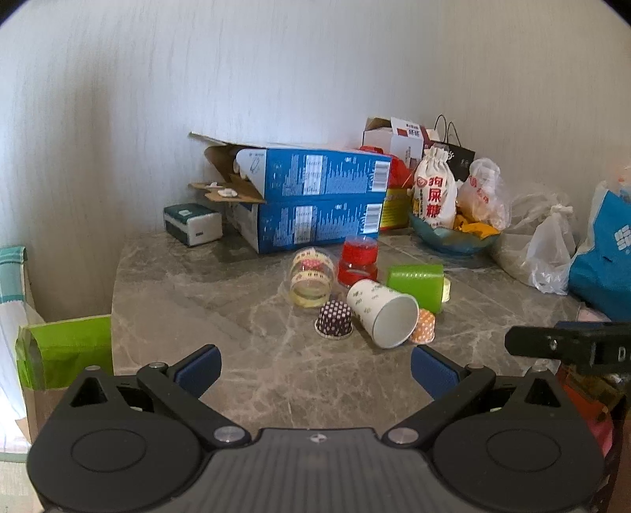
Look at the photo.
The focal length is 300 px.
depth to the spot at <223, 163>: 66.0 cm
the spot at <430, 43> distance from viewpoint: 80.6 cm
the spot at <379, 392> observed depth: 28.8 cm
the spot at <345, 348> z-depth: 34.8 cm
real distance the spot at <340, 160> to the spot at <379, 392>: 44.7 cm
